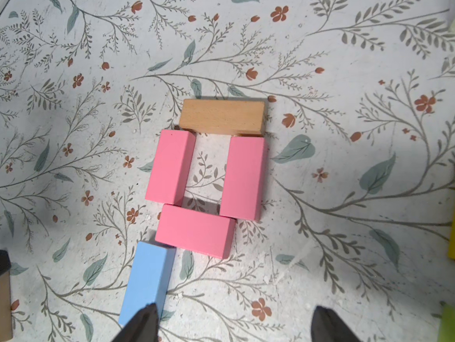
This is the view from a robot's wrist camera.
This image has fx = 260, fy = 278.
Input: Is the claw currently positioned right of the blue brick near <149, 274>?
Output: Yes.
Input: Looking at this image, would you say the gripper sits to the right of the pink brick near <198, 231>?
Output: Yes.
